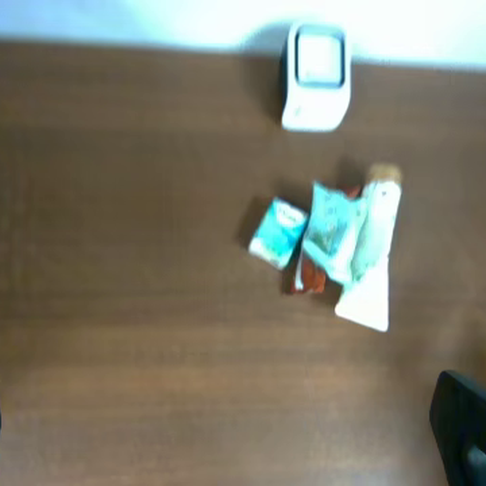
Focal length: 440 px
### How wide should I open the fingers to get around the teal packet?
It's about 51 mm across.

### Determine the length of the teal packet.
Approximately 79 mm.

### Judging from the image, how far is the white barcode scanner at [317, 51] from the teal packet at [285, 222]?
Around 245 mm.

